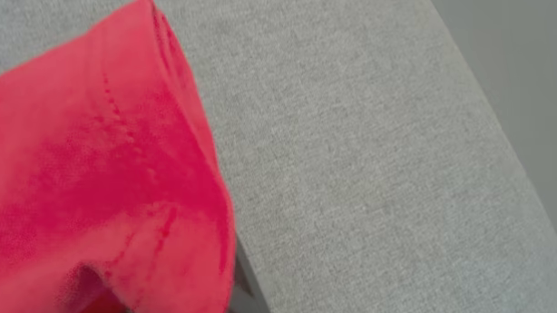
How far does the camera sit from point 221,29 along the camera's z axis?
0.219m

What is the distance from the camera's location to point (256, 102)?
0.213 meters

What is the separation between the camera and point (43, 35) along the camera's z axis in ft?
0.628

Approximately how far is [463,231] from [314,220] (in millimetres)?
78

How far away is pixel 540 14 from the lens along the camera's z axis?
786 mm

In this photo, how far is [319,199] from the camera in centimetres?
21.1

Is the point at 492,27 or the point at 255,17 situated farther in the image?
the point at 492,27

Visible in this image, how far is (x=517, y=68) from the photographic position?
73.2cm

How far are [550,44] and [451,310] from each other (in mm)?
690

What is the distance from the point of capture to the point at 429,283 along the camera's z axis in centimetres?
21.9

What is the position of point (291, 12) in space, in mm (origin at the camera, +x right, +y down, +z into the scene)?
(6, -74, 235)

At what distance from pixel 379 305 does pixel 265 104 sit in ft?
0.348

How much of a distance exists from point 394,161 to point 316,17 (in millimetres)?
83

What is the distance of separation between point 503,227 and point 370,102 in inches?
3.64

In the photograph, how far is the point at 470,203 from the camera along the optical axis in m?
0.238

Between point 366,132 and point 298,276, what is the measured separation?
0.258 feet

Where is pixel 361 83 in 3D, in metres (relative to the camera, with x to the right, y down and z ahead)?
(0.041, -0.036, 0.236)

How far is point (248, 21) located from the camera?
0.225 meters

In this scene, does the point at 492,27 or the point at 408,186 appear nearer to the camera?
the point at 408,186

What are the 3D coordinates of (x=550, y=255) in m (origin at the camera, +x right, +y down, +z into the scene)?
(0.140, 0.052, 0.250)
